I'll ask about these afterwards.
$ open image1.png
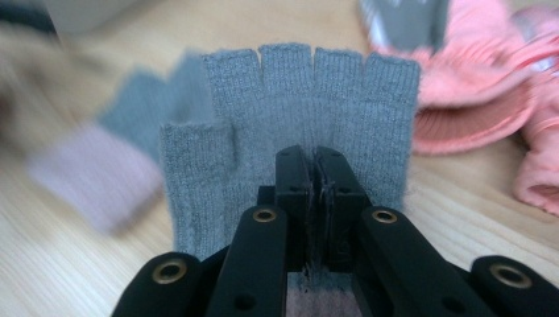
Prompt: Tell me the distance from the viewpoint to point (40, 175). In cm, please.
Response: Roughly 20.2 centimetres.

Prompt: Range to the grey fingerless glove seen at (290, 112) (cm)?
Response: Its depth is about 11.4 centimetres.

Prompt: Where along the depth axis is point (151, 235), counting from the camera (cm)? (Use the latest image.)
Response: About 17.8 centimetres from the camera.

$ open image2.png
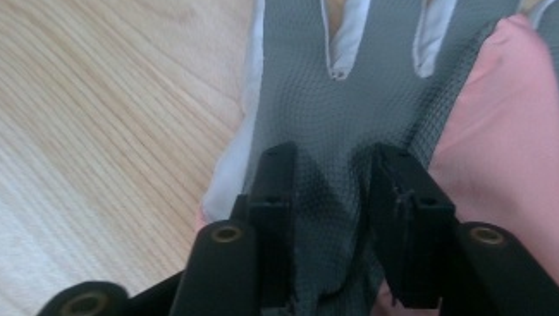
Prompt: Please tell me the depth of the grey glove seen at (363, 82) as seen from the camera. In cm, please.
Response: Somewhere near 10.0 centimetres.

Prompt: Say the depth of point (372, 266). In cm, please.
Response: 9.3 centimetres from the camera.

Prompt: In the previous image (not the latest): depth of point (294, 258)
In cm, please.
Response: 7.7 centimetres from the camera.

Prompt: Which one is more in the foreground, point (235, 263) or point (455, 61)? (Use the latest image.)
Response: point (235, 263)

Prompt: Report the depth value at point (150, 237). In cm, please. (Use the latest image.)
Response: That's 11.7 centimetres.

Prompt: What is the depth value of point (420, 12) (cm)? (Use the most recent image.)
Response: 10.9 centimetres.

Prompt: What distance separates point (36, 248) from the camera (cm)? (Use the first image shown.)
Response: The camera is 17.6 centimetres from point (36, 248).

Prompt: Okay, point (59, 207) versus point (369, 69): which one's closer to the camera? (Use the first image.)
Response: Point (369, 69), it seems.

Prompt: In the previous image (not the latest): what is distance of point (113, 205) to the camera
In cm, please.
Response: It's about 18.9 centimetres away.

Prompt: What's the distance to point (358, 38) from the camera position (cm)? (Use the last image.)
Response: Roughly 10.2 centimetres.

